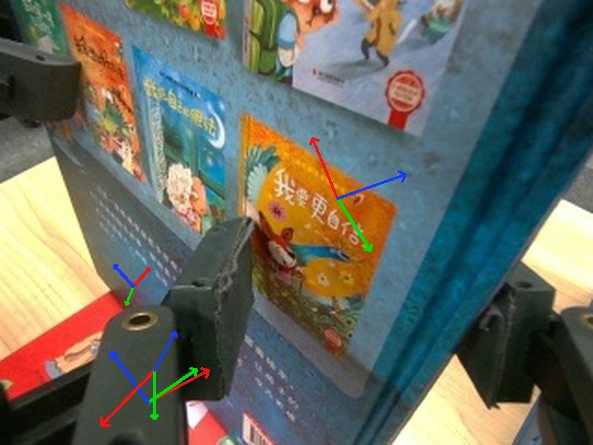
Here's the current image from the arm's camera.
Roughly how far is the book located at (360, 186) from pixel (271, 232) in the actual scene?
3.1 centimetres

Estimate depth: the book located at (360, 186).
6.7 centimetres

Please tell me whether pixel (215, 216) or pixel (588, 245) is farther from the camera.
pixel (588, 245)

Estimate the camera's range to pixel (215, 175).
9.8 centimetres

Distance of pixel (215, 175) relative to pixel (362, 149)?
4.5 centimetres

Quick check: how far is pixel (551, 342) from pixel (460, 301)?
2.0 centimetres

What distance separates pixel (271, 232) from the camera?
9.1 centimetres

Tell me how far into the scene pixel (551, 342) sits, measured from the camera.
6.7 centimetres

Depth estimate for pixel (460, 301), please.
6.3 centimetres

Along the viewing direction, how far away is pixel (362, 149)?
6.4 centimetres

